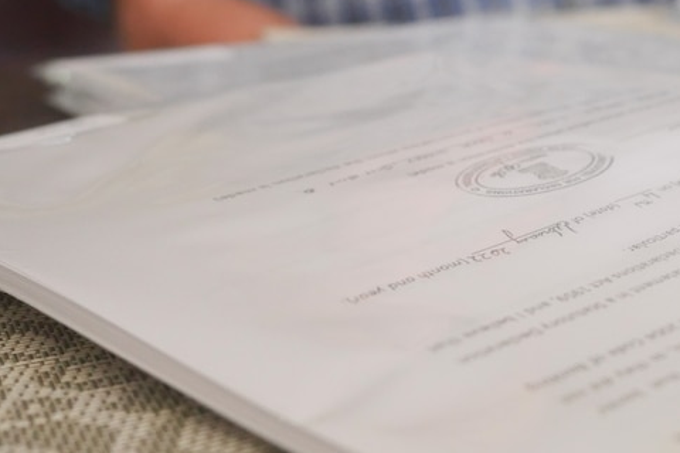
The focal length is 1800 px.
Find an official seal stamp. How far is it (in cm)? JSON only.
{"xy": [533, 170], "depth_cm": 43.9}
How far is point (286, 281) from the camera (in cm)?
40.0
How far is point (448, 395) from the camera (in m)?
0.372
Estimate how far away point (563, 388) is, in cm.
37.2
